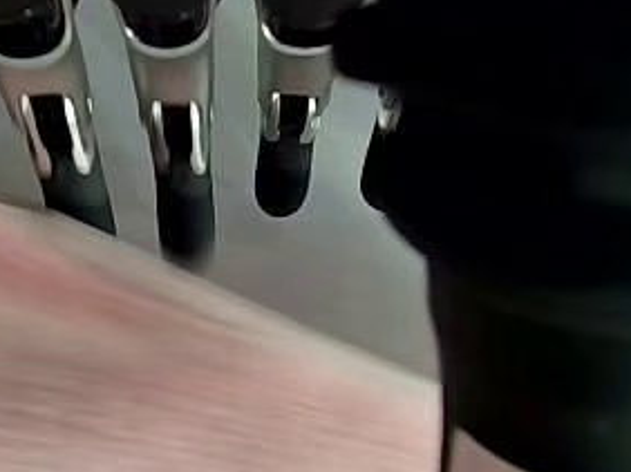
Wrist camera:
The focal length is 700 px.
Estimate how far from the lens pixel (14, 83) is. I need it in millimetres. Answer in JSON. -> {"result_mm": 143}
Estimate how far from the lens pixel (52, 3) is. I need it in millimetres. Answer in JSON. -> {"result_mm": 122}
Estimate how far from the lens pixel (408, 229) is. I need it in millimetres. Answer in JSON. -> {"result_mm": 73}
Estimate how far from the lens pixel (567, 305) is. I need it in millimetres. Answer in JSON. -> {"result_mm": 64}
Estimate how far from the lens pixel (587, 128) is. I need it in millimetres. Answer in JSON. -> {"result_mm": 57}
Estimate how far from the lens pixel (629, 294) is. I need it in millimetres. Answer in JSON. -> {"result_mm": 61}
